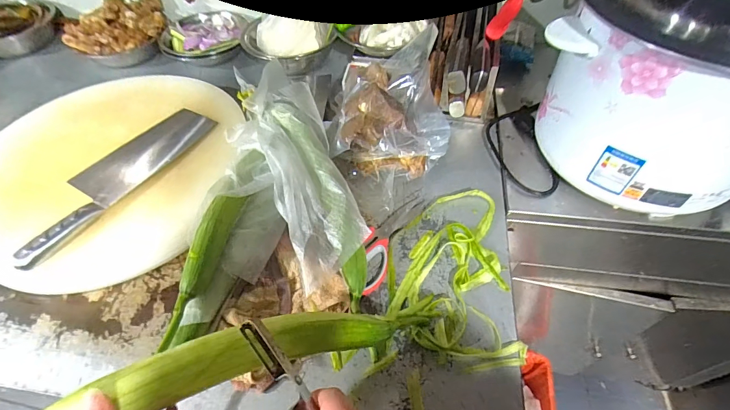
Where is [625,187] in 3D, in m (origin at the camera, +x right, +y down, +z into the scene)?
(0.334, -0.023, 0.476)

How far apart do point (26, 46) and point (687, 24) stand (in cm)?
119.8

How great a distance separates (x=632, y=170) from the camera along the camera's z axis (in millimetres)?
455

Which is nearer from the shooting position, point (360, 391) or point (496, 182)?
point (360, 391)

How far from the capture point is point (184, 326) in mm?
387

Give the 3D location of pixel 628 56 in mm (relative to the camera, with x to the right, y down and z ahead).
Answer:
(277, -157, 390)

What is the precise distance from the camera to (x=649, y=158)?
44.7cm

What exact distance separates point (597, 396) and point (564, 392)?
0.315 ft

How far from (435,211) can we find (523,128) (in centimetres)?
23.1

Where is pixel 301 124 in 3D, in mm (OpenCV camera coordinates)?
(-95, -121, 558)

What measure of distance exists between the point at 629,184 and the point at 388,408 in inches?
15.80

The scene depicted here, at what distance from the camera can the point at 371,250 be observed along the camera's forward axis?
0.499 m

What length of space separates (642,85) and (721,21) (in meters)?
0.094

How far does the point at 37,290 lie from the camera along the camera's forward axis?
479mm

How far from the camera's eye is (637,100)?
0.408m

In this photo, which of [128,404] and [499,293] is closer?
[128,404]

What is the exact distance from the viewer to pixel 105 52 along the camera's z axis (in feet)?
2.491

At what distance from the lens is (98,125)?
0.610 metres

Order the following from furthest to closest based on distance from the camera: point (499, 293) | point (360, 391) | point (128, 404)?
point (499, 293)
point (360, 391)
point (128, 404)

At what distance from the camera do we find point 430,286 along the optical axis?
47.5 cm

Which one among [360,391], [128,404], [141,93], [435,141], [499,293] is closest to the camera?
[128,404]

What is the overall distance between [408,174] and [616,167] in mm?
266

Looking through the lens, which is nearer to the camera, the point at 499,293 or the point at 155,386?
the point at 155,386
